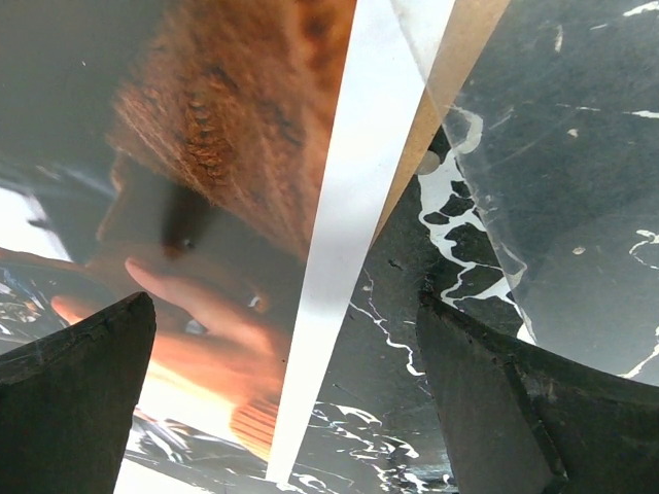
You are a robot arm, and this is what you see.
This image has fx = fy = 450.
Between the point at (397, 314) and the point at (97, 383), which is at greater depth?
That would be the point at (397, 314).
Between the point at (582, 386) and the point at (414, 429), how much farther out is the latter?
My estimate is 16.0 cm.
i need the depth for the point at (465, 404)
It's roughly 11.0 cm from the lens.
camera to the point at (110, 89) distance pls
Around 9.8 cm.
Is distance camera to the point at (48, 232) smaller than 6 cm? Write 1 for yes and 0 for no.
0
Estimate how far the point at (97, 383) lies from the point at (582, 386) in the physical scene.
Approximately 10.0 cm.
